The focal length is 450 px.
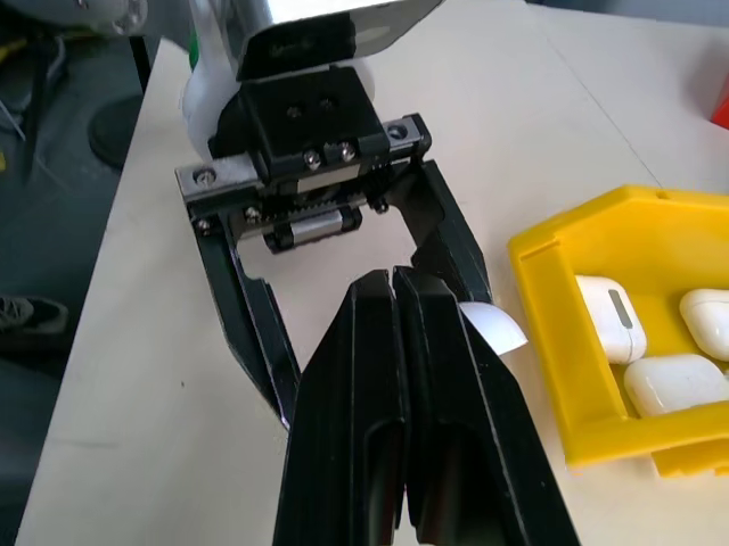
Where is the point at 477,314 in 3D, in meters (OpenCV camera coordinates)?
(0.032, 0.011, 0.117)

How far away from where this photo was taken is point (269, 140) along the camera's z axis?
4.72 inches

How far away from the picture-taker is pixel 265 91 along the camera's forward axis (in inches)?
4.88

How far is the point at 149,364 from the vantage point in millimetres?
207

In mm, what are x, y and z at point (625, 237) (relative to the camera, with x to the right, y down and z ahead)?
(148, -20, 242)

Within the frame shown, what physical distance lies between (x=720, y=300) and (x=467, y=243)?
22.2 centimetres

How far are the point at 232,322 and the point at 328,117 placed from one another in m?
0.06

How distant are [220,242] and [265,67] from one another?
0.162 feet

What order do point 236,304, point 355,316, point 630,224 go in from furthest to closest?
point 630,224, point 236,304, point 355,316

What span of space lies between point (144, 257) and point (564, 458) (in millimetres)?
237

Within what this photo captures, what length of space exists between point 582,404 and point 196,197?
18.1 centimetres

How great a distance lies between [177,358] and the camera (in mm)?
210

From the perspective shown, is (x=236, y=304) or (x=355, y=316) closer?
(x=355, y=316)

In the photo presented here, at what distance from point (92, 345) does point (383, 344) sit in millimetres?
194

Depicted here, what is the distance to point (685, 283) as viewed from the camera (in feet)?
0.92

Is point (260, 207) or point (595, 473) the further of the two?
point (595, 473)

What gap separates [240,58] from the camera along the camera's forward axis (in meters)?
0.10

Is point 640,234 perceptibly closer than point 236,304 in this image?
No

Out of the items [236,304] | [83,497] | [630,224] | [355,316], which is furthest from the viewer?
[630,224]

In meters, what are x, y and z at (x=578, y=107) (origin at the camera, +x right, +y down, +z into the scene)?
(0.208, -0.157, 0.414)

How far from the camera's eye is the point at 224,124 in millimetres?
135

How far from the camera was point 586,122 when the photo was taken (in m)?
0.40

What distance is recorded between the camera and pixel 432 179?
0.14 meters
